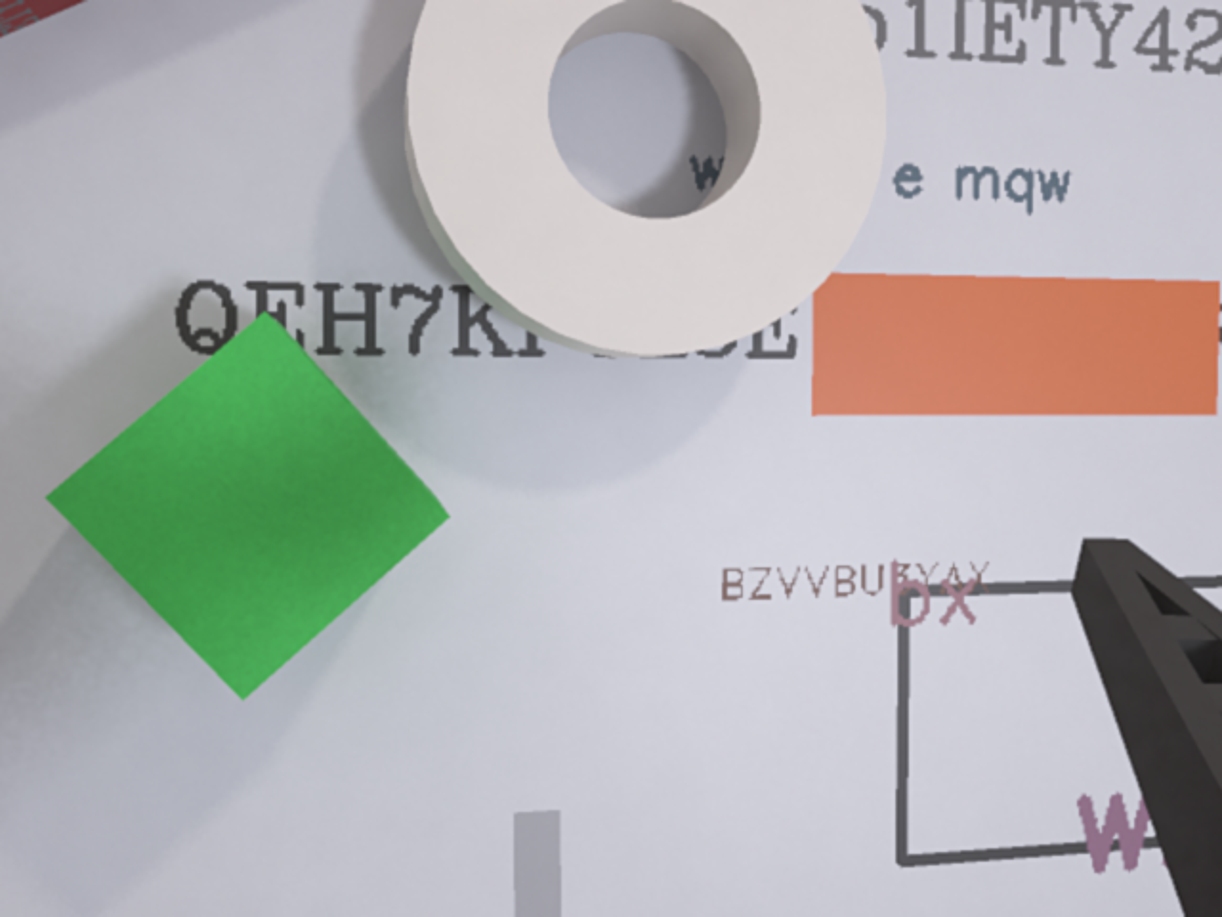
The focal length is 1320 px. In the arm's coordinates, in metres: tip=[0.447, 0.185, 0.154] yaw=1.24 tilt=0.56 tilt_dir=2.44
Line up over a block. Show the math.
Block: pixel (251, 505)
Spot straight below the gripper: (437, 469)
Gap right in the picture: about -0.024 m
Gap up in the picture: about -0.003 m
Picture right, in the arm's axes = (cos(yaw), sin(yaw)) = (cos(1.24), sin(1.24)) = (0.325, 0.946)
Picture up, in the arm's axes = (-sin(yaw), cos(yaw)) = (-0.946, 0.325)
Move = gap right * picture right + gap up * picture up = -0.024 * (0.325, 0.946) + (-0.003) * (-0.946, 0.325) = (-0.005, -0.024) m
Target = tip + move = (0.447, 0.185) + (-0.005, -0.024) = (0.442, 0.161) m
Distance to move = sqrt((-0.005)^2 + (-0.024)^2) = 0.025 m
Already lined up (within 0.02 m)? 0.025 >= 0.02, so no
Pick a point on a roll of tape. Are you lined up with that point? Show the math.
Roll of tape: pixel (602, 256)
Spot straight below the gripper: (437, 469)
Gap right in the picture: about 0.023 m
Gap up in the picture: about 0.032 m
Picture right, in the arm's axes = (cos(yaw), sin(yaw)) = (cos(1.24), sin(1.24)) = (0.325, 0.946)
Picture up, in the arm's axes = (-sin(yaw), cos(yaw)) = (-0.946, 0.325)
Move = gap right * picture right + gap up * picture up = 0.023 * (0.325, 0.946) + 0.032 * (-0.946, 0.325) = (-0.023, 0.032) m
Target = tip + move = (0.447, 0.185) + (-0.023, 0.032) = (0.424, 0.217) m
Distance to move = sqrt((-0.023)^2 + 0.032^2) = 0.039 m
Lined up (within 0.02 m)? 0.039 >= 0.02, so no
